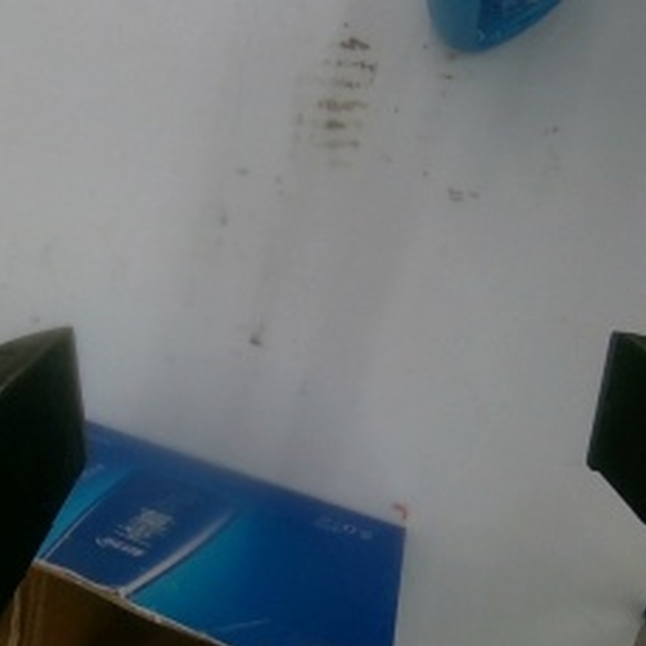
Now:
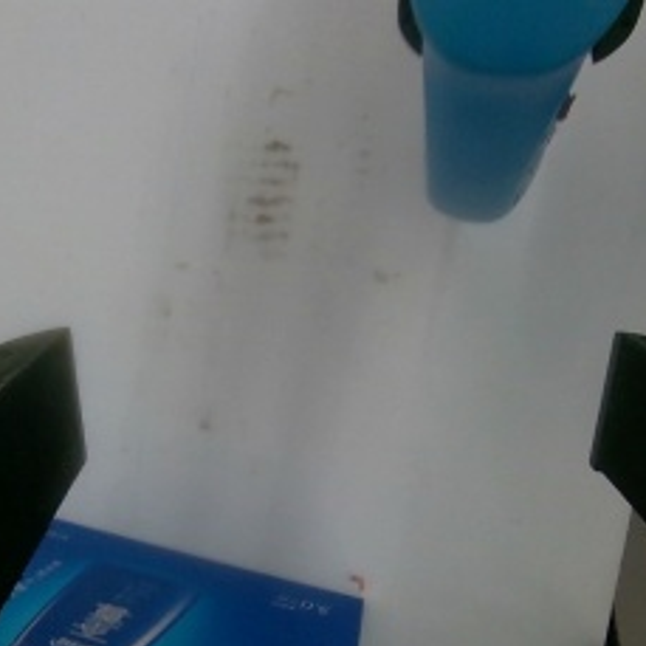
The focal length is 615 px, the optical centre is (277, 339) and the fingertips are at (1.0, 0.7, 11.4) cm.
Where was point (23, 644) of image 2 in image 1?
[70, 539]
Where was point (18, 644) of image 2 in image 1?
[65, 538]
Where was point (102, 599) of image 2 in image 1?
[147, 504]
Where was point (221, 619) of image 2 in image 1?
[263, 534]
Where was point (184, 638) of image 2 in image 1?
[226, 550]
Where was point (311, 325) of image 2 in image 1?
[376, 242]
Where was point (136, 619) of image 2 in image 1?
[180, 526]
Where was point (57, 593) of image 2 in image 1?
[102, 494]
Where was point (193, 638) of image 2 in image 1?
[235, 551]
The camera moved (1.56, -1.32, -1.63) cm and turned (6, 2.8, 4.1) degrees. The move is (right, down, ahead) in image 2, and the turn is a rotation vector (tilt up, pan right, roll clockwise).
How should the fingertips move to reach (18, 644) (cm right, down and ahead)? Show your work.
Same point in image 1: (65, 538)
Lens distortion: small
Without the rotation = (65, 538) rotated by (-6, -2.8, -4.1) degrees = (39, 633)
Shift in x = 39 - 18 = 21 px
Pixels from centre = 39 - 277 = -238 px
Depth = (focal length · move right - pixels from centre · move ahead) / shift = (615 · 1.56 - (-238) · (-1.63)) / 21 = (959.4 - 387.94) / 21 = 571.46 / 21 = 27.2 cm
Right of the camera ≈ -11.6 cm
Down from the camera ≈ 13.7 cm
Offset = (right, down, depth) - fingertips = (-11.6, 13.7, 27.2) - (1.0, 0.7, 11.4) = (-12.6, 13.0, 15.8) cm
Between the fingers? no
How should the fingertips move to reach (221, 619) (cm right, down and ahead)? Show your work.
Same point in image 1: (263, 534)
Lens distortion: small
Without the rotation = (263, 534) rotated by (-6, -2.8, -4.1) degrees = (249, 610)
Shift in x = 249 - 221 = 28 px
Pixels from centre = 249 - 277 = -28 px
Depth = (focal length · move right - pixels from centre · move ahead) / shift = (615 · 1.56 - (-28) · (-1.63)) / 28 = (959.4 - 45.64) / 28 = 913.76 / 28 = 32.6 cm
Right of the camera ≈ -3.0 cm
Down from the camera ≈ 15.0 cm
Offset = (right, down, depth) - fingertips = (-3.0, 15.0, 32.6) - (1.0, 0.7, 11.4) = (-4.0, 14.3, 21.2) cm
Between the fingers? no
